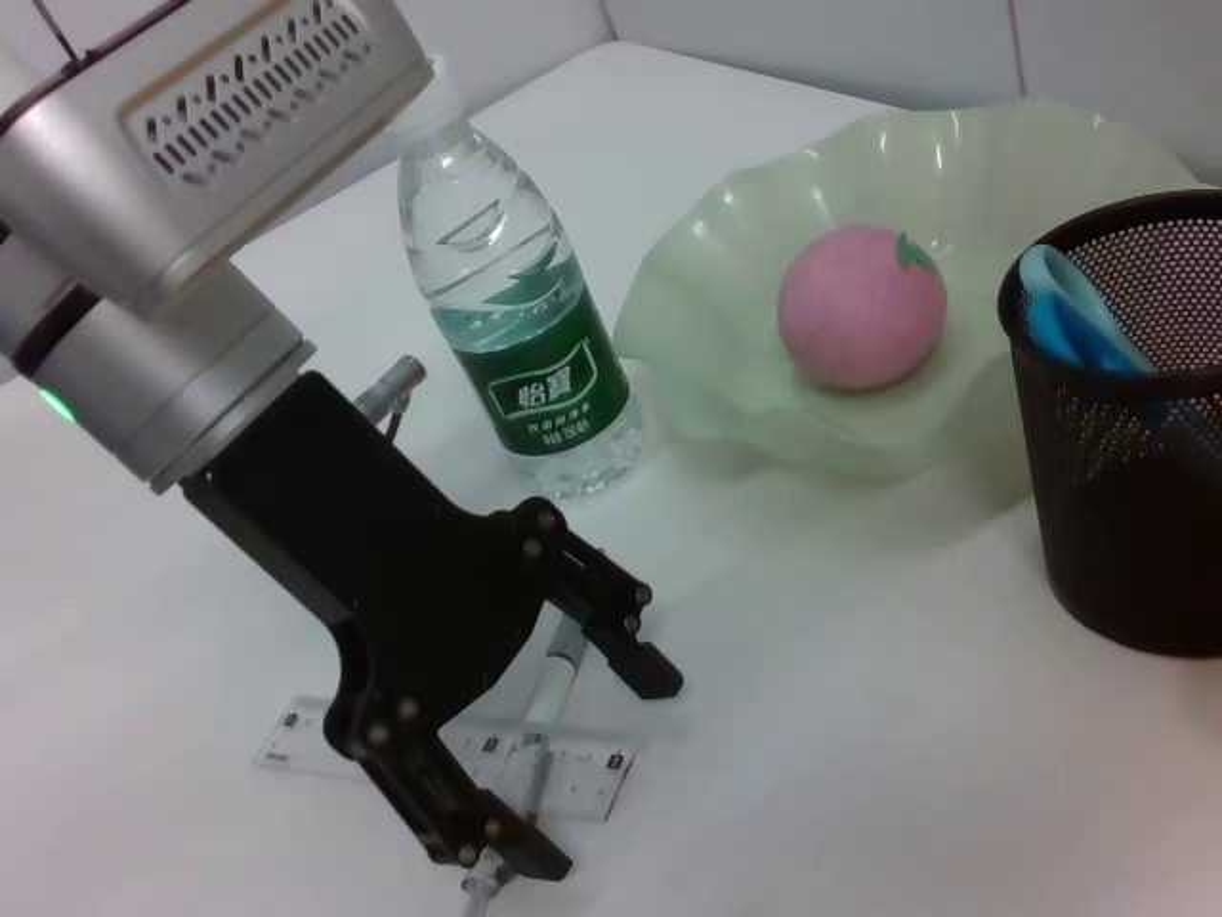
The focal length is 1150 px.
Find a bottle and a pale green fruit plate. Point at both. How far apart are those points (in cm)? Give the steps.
Bottle: pixel (489, 253), depth ~ 41.0 cm
Pale green fruit plate: pixel (974, 180), depth ~ 49.8 cm
Gap in the image plane ~ 20.3 cm
Depth gap = 49.8 - 41.0 = 8.8 cm
Straight-line distance = sqrt(gap in the image plane**2 + depth gap**2) = sqrt(20.3**2 + 8.8**2) = 22.1 cm
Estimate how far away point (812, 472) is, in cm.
43.9
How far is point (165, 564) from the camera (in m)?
0.544
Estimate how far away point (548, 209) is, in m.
0.424
